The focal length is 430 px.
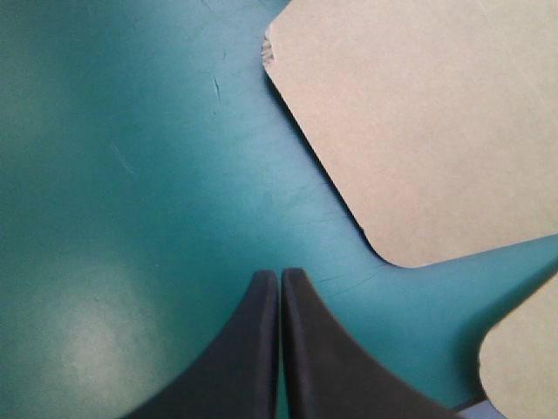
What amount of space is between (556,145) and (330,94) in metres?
0.095

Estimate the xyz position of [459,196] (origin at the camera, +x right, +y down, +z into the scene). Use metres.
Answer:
(0.075, 0.004, 0.177)

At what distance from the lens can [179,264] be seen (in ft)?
0.581

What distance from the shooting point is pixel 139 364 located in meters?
0.172

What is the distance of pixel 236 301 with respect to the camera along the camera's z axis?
6.84 inches

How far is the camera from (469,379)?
168mm

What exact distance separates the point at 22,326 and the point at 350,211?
141mm

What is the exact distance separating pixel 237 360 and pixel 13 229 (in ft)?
0.486

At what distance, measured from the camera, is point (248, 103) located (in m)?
0.188

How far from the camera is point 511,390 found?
0.164 metres

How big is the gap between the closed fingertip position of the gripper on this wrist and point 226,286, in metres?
0.060

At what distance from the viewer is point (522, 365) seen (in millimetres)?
165

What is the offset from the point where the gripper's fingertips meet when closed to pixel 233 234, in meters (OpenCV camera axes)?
(-0.019, -0.012, 0.058)

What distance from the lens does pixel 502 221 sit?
175 mm

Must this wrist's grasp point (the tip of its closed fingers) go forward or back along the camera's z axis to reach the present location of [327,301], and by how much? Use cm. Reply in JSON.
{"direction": "forward", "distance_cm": 5.3}

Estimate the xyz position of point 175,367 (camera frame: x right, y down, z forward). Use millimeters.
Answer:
(-39, 71, 171)

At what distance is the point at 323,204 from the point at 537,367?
0.101m

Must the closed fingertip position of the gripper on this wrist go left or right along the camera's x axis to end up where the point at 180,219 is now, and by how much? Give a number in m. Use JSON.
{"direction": "left", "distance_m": 0.041}

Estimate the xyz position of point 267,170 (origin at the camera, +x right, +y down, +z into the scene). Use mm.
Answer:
(-4, -7, 183)

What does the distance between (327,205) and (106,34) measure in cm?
12.4

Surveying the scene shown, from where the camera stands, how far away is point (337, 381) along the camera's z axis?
0.067 m

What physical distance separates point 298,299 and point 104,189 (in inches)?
4.66
